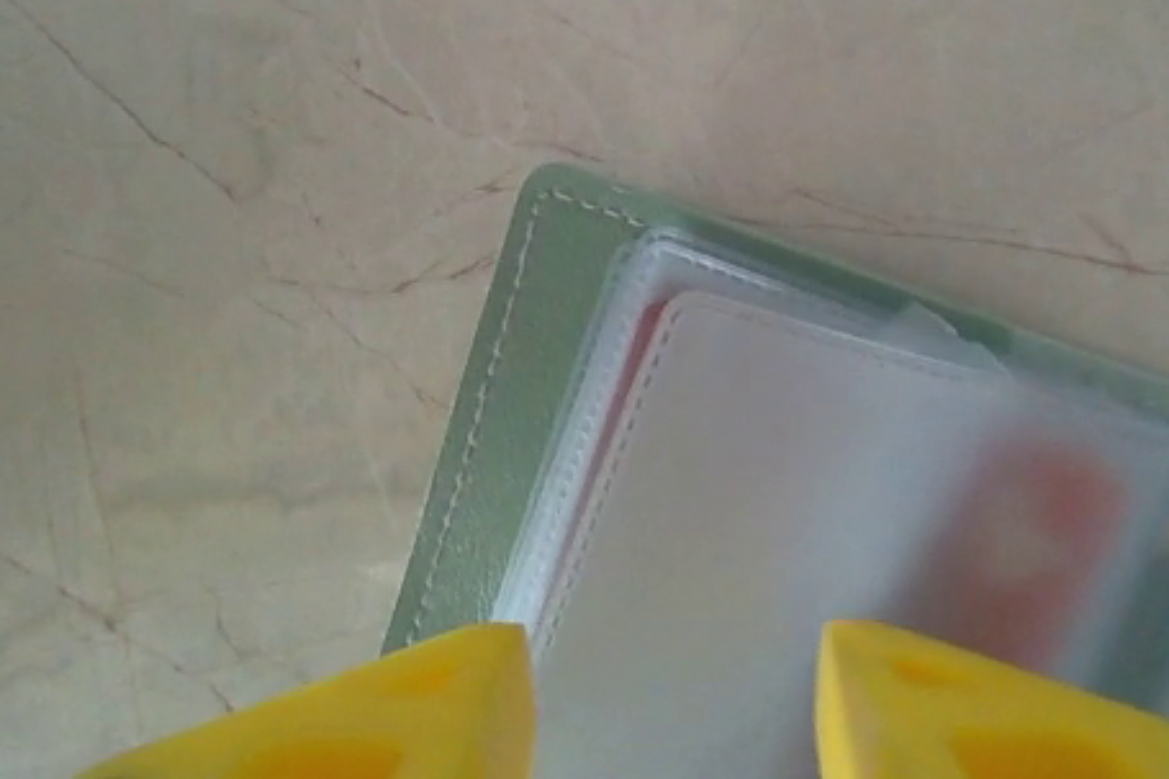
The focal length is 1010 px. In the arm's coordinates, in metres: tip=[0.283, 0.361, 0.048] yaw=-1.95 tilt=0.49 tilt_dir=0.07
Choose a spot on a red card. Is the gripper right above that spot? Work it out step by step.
Red card: at (1034, 546)
Spot straight below the gripper: (729, 573)
Offset right in the image ≈ 0.036 m
Offset up in the image ≈ 0.005 m
Image right, in the arm's axes = (cos(yaw), sin(yaw)) = (cos(-1.95), sin(-1.95)) = (-0.370, -0.929)
Image up, in the arm's axes = (-sin(yaw), cos(yaw)) = (0.929, -0.370)
Move = offset right × image right + offset up × image up = 0.036 × (-0.370, -0.929) + 0.005 × (0.929, -0.370) = (-0.009, -0.035) m
New position = tip + move = (0.283, 0.361) + (-0.009, -0.035) = (0.274, 0.326) m
Length of the move = √((-0.009)² + (-0.035)²) = 0.036 m
Lined up (within 0.02 m)? 0.036 ≥ 0.02, so no
